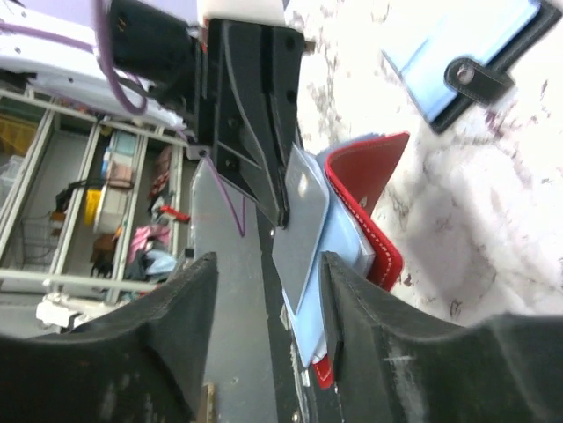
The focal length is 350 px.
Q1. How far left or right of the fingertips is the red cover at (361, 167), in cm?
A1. right: 5.0

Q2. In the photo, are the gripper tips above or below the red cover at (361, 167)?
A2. below

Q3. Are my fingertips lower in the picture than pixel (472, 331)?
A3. no

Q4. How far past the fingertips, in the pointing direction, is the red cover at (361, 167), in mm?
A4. 64

